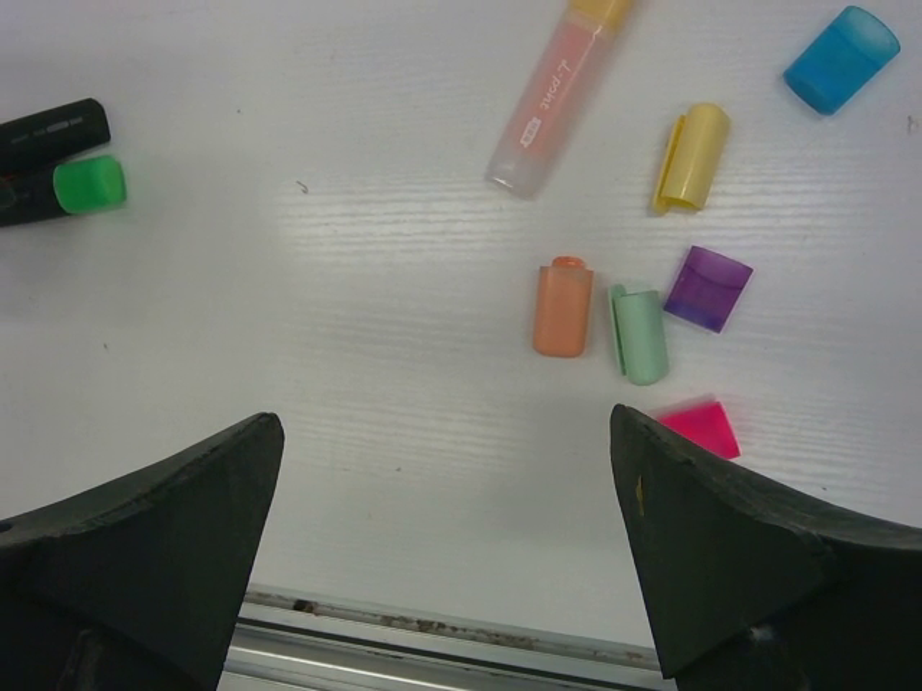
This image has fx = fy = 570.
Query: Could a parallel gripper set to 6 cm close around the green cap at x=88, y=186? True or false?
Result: true
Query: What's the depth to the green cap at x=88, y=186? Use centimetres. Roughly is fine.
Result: About 30 cm.
